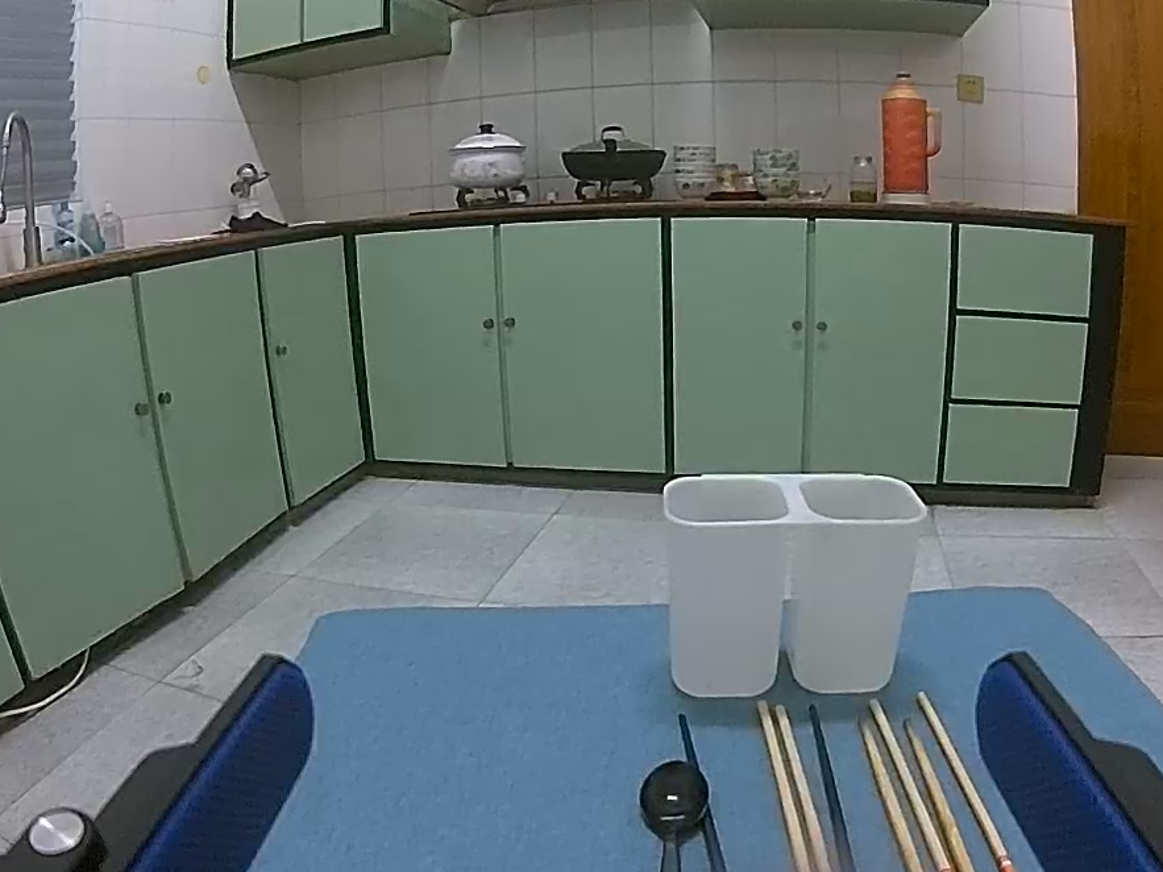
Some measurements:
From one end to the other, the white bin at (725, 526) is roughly 5 in.
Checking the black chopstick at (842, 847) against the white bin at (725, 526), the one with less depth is the black chopstick.
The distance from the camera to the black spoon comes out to 15 in.
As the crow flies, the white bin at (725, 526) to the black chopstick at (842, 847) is 7 in.
